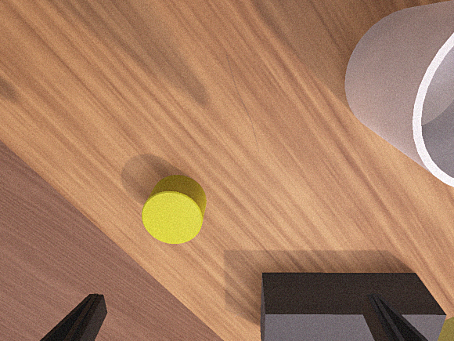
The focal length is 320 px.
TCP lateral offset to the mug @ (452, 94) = right: 13.0 cm
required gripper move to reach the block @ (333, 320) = right: 6.6 cm, then down: 7.9 cm, then forward: 6.3 cm
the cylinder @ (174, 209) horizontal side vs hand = left
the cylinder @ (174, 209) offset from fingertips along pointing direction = 8.1 cm
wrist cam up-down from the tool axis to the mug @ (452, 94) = up: 6.4 cm
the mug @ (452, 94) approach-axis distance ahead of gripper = 10.1 cm
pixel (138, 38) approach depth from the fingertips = 10.8 cm
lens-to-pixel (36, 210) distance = 23.5 cm
